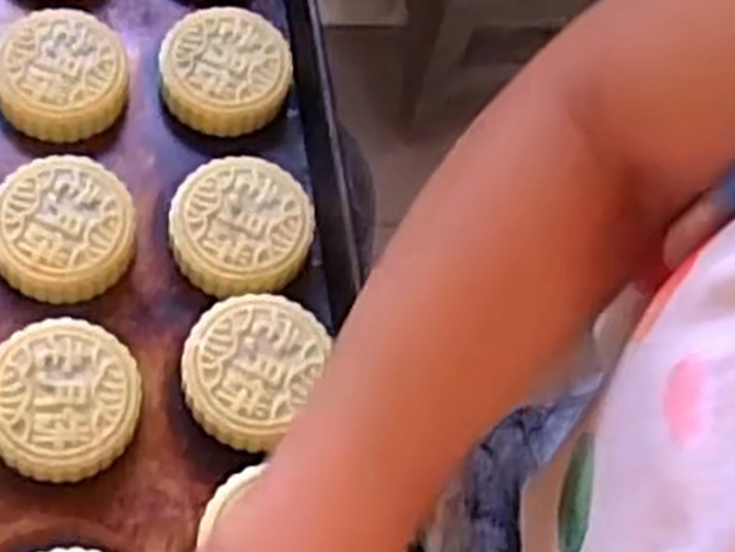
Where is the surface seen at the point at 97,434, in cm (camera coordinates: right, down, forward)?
(-12.1, 7.1, 47.5)

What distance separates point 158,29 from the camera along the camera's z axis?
0.602m

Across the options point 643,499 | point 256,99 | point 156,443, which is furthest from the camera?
point 256,99

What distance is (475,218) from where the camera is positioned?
14.59 inches

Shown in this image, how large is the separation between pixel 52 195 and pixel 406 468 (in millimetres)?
244

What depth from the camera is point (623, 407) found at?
0.337 metres

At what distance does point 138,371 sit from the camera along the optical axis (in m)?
0.507

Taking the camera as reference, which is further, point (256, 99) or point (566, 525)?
point (256, 99)

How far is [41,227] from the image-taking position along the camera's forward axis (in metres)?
0.508

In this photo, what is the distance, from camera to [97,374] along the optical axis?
19.07 inches

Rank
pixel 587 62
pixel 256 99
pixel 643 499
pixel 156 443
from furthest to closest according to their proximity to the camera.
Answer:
pixel 256 99 → pixel 156 443 → pixel 587 62 → pixel 643 499

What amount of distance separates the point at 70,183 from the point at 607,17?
282 millimetres

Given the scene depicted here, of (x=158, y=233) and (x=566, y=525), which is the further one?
(x=158, y=233)

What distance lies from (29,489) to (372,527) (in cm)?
19.2

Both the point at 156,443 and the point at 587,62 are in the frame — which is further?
the point at 156,443

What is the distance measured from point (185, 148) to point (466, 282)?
251 millimetres

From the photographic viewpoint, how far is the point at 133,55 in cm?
59.4

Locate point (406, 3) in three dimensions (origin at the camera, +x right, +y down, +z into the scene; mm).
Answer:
(56, -401, 1589)

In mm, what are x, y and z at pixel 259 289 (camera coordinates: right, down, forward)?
(-53, 7, 529)

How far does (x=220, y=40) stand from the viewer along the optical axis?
57.8 cm

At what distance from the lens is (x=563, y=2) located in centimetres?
132.3

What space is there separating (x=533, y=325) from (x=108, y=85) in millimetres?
288

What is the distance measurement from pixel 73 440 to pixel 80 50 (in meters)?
0.214
